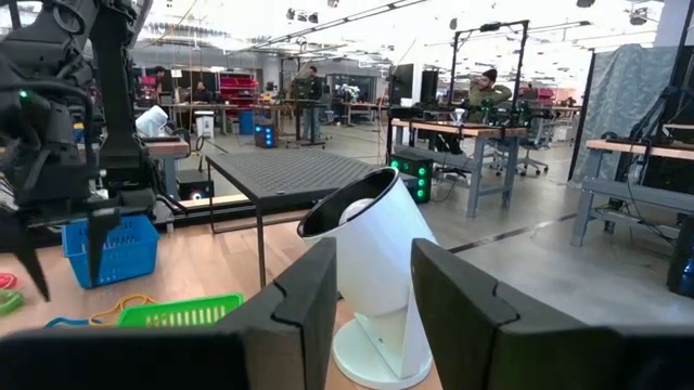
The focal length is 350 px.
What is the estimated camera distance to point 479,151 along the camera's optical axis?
3154mm

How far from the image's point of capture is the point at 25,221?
33.7cm

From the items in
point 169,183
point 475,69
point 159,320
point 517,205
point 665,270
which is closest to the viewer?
point 159,320

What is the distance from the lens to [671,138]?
7.832 feet

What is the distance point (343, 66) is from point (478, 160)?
2837mm

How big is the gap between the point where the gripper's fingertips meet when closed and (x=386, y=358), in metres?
0.279

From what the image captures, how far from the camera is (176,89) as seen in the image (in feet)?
15.198

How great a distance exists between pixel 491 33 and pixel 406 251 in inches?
167.46

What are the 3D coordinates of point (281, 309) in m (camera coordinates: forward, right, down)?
(0.062, -0.011, 0.021)

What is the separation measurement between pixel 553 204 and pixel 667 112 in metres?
1.329

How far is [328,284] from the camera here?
7.9 cm

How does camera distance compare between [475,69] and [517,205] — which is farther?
[475,69]

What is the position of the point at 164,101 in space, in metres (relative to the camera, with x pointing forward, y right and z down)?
(4.625, -2.387, -1.202)

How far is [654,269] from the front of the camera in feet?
7.762

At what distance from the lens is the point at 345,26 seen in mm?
4961

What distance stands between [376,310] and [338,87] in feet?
16.865

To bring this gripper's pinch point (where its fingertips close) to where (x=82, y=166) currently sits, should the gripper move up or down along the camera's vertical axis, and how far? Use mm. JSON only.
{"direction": "up", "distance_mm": 44}

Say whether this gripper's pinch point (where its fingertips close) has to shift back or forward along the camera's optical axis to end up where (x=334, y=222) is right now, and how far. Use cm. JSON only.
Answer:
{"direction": "forward", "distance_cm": 25.3}

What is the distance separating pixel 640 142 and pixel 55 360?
10.297 feet

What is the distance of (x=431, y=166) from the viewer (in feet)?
11.571

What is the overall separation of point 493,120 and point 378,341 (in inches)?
135.04

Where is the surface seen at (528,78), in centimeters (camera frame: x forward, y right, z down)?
(470.3, 245.8, -152.9)

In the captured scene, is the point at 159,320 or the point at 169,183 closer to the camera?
the point at 159,320

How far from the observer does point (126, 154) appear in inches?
24.47

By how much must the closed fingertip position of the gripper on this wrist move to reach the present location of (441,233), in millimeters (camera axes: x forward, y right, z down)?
(2760, 773, 315)

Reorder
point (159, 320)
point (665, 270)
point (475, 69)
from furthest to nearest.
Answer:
1. point (475, 69)
2. point (665, 270)
3. point (159, 320)

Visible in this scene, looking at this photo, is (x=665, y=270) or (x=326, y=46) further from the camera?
(x=326, y=46)
